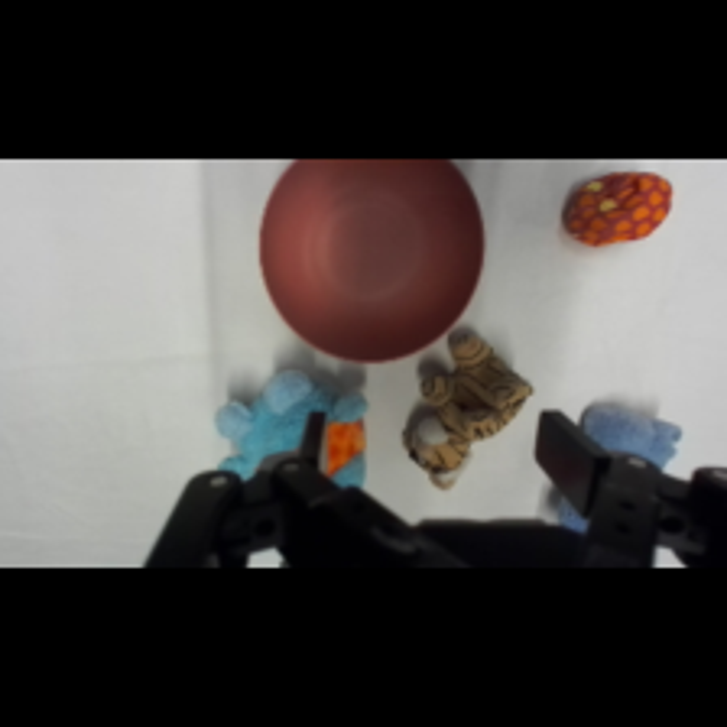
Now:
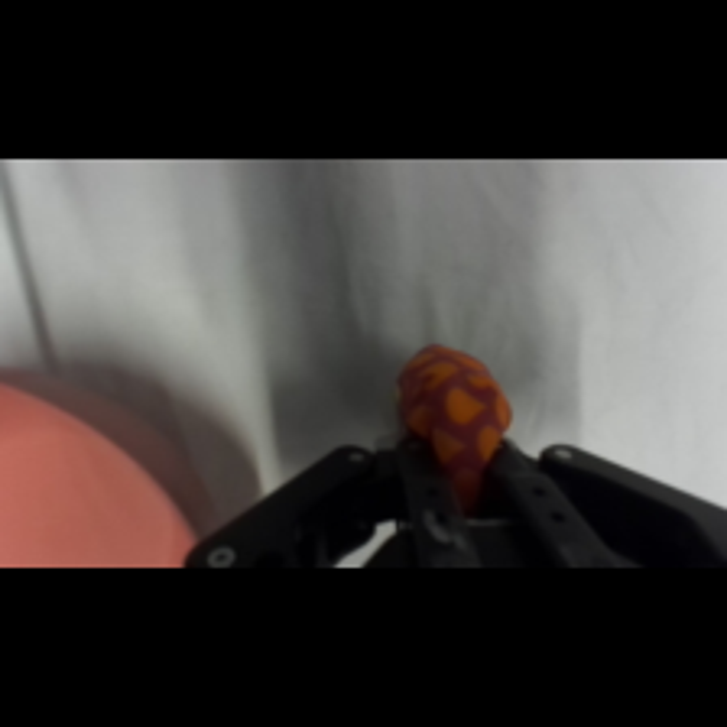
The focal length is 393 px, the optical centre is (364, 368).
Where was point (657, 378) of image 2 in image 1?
[660, 232]
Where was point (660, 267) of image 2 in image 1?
[677, 175]
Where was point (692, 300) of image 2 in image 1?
[688, 195]
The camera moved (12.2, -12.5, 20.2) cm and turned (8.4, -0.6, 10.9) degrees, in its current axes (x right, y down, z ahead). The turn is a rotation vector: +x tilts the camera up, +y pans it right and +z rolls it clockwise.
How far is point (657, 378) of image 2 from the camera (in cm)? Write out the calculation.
In image 1: (660, 232)
Lens distortion: small
Without the rotation = (660, 232) rotated by (-8.4, 0.6, -10.9) degrees = (627, 242)
Shift in y = 242 - 378 = -136 px
Pixels from centre = 242 - 368 = -126 px
Depth = (focal length · move down - pixels from centre · move ahead) / shift = (393 · (-12.5) - (-126) · 20.2) / (-136) = (-4912.5 - (-2545.2)) / (-136) = -2367.3 / (-136) = 17.4 cm
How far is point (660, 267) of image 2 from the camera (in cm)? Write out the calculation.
In image 1: (677, 175)
Lens distortion: small
Without the rotation = (677, 175) rotated by (-8.4, 0.6, -10.9) degrees = (628, 189)
Shift in y = 189 - 267 = -78 px
Pixels from centre = 189 - 368 = -179 px
Depth = (focal length · move down - pixels from centre · move ahead) / shift = (393 · (-12.5) - (-179) · 20.2) / (-78) = (-4912.5 - (-3615.8)) / (-78) = -1296.7 / (-78) = 16.6 cm
